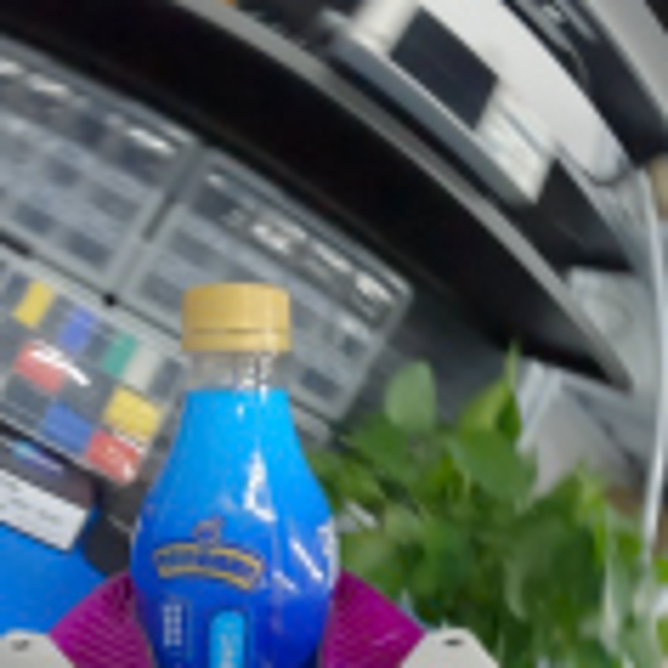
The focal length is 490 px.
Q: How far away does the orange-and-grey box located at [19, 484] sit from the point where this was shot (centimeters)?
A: 31.5 centimeters.
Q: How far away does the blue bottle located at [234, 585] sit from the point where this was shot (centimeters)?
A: 9.2 centimeters.
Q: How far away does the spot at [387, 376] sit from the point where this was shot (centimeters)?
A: 75.4 centimeters.
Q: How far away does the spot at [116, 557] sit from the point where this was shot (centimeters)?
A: 34.1 centimeters.
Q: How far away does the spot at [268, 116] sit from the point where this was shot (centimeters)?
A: 48.0 centimeters.
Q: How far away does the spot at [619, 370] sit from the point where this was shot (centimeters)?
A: 57.8 centimeters.
